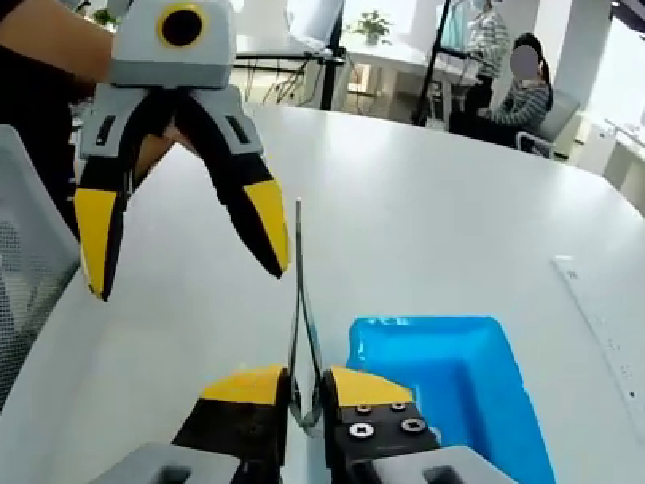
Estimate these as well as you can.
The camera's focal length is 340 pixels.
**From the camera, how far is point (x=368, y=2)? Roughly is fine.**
322 centimeters

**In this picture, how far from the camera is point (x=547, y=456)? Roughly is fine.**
14 centimeters

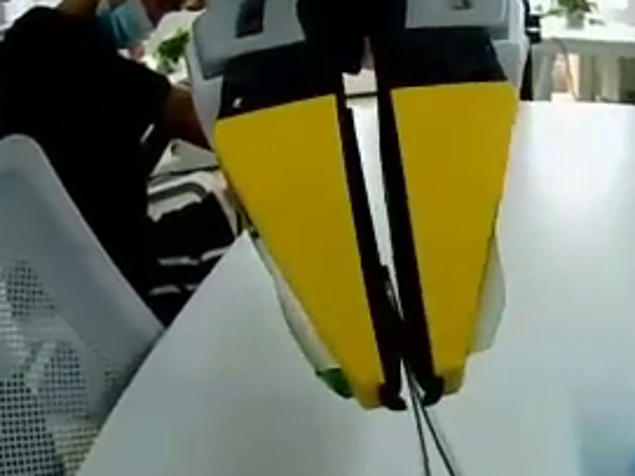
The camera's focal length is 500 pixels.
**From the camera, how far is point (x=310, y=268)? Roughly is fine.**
6 centimeters

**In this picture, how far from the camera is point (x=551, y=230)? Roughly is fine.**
31 centimeters

